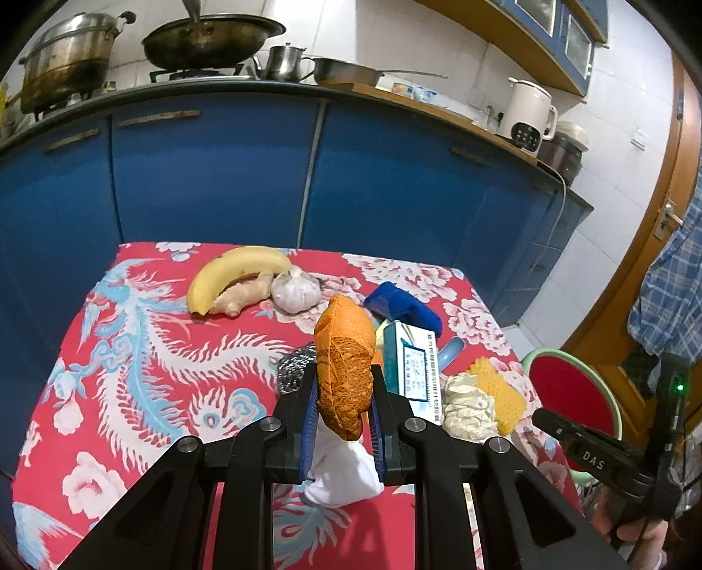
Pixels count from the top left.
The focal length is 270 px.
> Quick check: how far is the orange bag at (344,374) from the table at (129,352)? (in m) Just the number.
0.238
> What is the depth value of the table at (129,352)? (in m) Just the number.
0.198
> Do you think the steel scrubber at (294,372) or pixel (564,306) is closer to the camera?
steel scrubber at (294,372)
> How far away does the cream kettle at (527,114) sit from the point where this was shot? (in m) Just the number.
0.648
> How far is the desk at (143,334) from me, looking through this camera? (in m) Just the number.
0.221
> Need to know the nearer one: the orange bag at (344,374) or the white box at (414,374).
orange bag
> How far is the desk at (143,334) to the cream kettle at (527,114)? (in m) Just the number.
1.109
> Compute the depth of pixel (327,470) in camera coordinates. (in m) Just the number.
0.139
